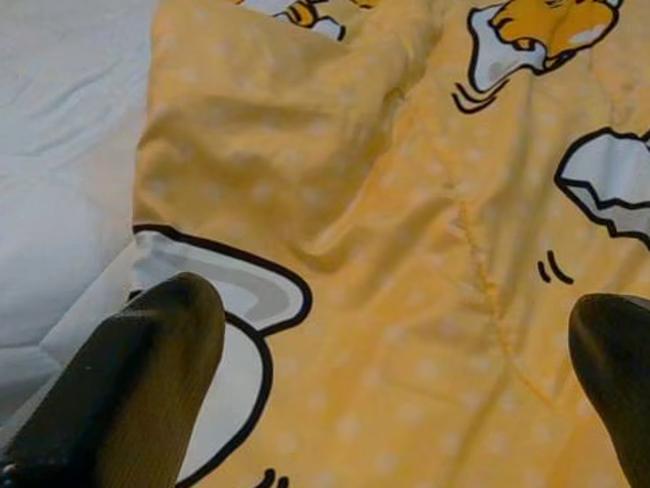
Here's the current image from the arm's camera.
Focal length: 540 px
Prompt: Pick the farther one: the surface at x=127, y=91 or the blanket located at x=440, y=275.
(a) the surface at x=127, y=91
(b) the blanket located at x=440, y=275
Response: a

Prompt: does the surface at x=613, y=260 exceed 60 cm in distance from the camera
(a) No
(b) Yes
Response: a

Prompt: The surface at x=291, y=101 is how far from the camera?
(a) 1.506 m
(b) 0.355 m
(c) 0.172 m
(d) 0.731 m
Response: b

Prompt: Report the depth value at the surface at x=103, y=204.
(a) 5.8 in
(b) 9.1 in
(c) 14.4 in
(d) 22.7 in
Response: c

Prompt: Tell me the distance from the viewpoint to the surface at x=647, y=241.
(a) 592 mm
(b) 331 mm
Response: b

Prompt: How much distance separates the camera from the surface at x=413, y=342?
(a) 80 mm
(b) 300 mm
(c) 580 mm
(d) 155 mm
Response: b

